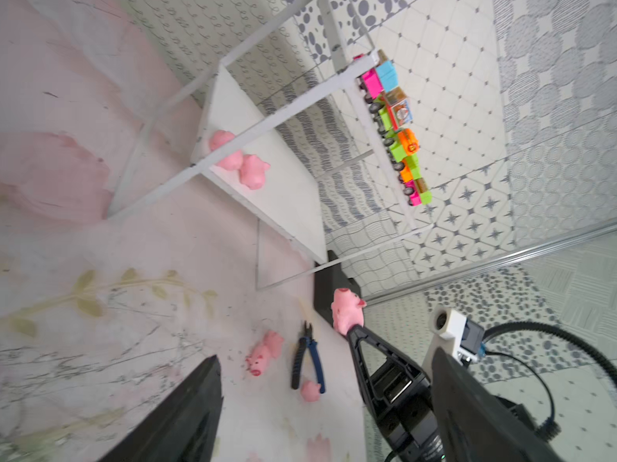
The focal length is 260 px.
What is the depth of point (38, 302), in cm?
24.9
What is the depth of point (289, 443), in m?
0.476
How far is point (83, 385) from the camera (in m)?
0.258
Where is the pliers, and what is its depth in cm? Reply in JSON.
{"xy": [306, 342], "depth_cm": 60.5}
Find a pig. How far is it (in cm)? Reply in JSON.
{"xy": [347, 304], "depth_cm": 27.2}
